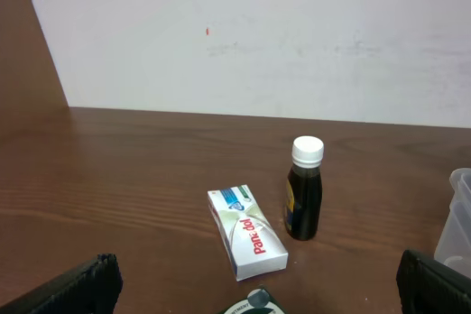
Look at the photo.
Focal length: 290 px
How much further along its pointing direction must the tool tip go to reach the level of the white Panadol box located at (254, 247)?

It's 14 centimeters.

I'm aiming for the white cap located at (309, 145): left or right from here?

Right, that's it.

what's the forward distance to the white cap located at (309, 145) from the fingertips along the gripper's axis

Something like 18 centimeters.

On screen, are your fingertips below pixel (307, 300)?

No.

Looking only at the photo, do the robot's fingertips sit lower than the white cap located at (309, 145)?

Yes.

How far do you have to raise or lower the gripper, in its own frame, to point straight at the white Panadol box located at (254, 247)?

Move the gripper 12 centimeters down.

